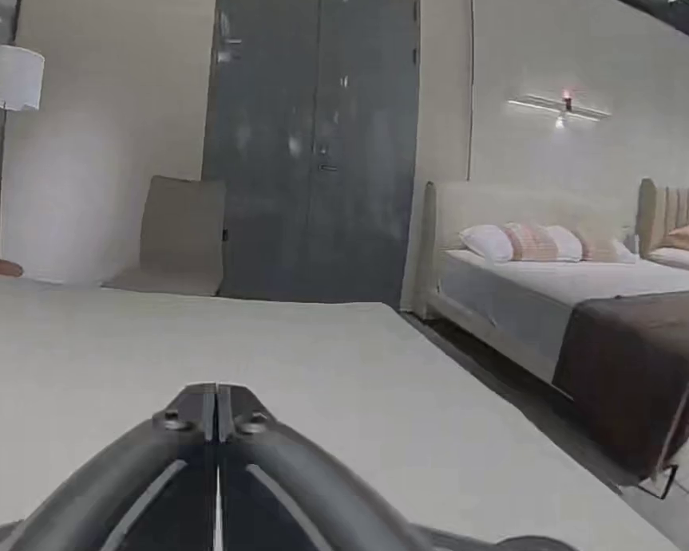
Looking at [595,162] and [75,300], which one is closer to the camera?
[75,300]

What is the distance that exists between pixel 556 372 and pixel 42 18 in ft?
11.607

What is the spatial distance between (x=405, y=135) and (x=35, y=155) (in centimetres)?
249.7

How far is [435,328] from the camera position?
120.71 inches

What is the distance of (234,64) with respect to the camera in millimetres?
2613

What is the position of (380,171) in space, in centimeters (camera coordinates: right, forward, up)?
(25.7, 304.6, 69.1)

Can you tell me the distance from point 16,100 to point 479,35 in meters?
3.123

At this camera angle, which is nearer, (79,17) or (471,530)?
(471,530)

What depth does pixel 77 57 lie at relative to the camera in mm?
2289

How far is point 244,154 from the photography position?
9.065 feet

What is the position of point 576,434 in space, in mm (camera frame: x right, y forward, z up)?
(960, 1676, -659)

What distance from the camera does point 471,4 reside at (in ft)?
9.723

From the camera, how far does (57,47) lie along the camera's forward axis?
87.87 inches

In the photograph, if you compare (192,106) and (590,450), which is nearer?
(590,450)

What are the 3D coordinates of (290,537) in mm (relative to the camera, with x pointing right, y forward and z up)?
(-7, 74, -48)

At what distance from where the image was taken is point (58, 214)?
8.057ft

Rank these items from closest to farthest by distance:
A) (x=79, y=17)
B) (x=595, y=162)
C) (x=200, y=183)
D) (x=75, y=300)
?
(x=75, y=300) → (x=200, y=183) → (x=79, y=17) → (x=595, y=162)

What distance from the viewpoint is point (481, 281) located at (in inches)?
99.79

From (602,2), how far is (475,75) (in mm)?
1756

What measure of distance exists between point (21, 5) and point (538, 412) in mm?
3815

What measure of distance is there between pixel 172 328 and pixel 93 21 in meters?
2.445

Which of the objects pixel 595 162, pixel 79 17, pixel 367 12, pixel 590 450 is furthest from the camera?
pixel 595 162

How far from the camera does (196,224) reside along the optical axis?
1922 millimetres
